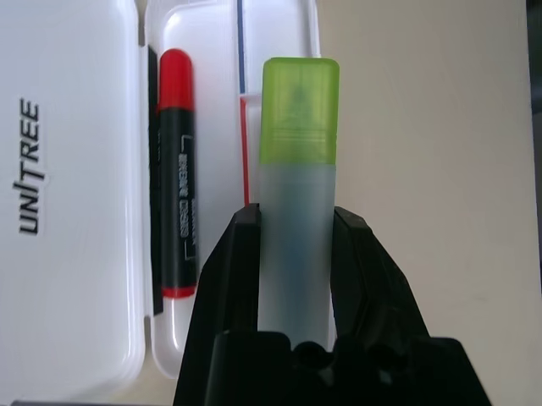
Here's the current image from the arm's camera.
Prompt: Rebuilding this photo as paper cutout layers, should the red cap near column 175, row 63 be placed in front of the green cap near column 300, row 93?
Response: no

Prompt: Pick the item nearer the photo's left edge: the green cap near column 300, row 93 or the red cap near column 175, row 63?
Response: the red cap

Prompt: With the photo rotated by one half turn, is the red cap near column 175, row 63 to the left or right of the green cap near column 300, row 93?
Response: right

